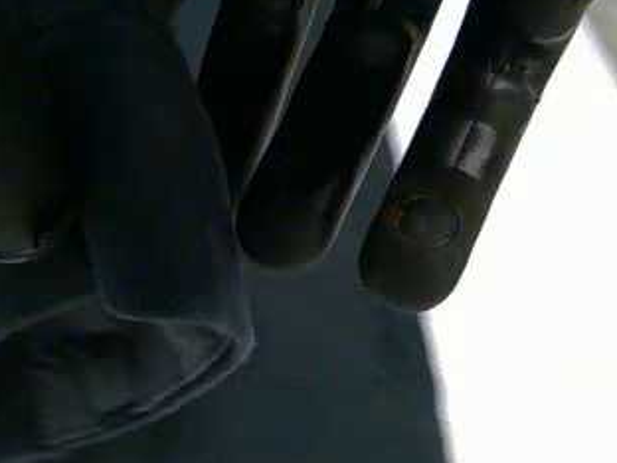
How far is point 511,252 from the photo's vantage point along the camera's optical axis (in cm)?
48.3

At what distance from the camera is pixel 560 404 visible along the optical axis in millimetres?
450

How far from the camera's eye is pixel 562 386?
1.502 feet

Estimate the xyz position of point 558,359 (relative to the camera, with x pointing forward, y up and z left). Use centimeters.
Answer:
(46.8, -7.4, -14.0)

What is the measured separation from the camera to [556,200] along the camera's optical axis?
1.822 ft

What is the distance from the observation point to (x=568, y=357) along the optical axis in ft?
1.56

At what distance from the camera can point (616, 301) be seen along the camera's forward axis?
1.807 feet

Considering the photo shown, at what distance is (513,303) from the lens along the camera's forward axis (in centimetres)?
46.0

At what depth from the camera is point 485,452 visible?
15.28 inches

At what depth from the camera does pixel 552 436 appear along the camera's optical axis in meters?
0.43
